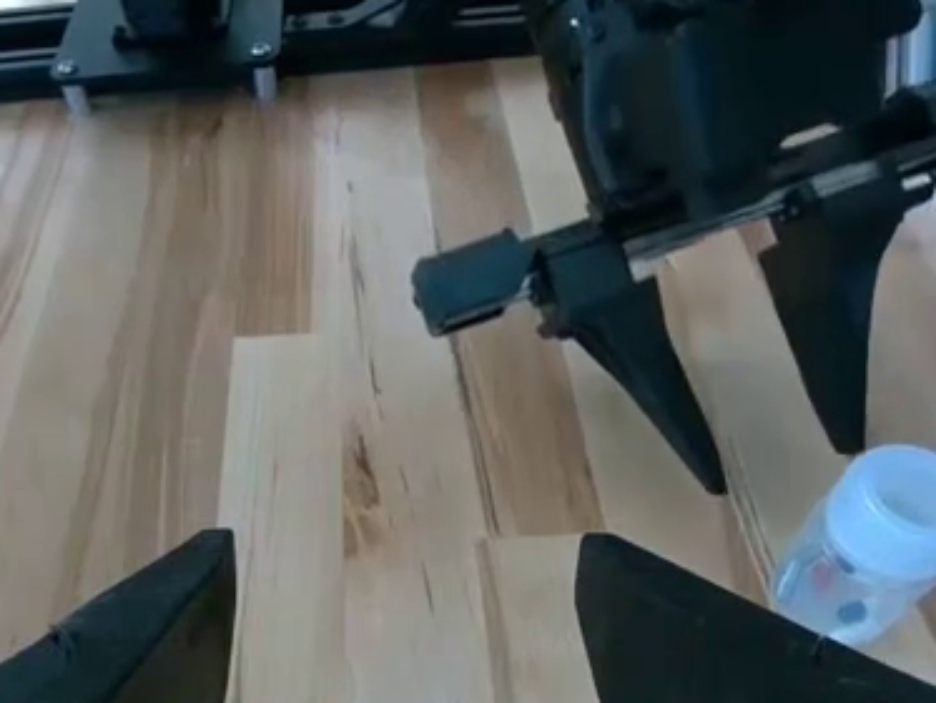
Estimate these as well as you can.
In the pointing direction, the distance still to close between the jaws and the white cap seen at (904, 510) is 9.3cm.
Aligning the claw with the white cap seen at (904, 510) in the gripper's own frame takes 13.3cm to the right and 3.5cm down.
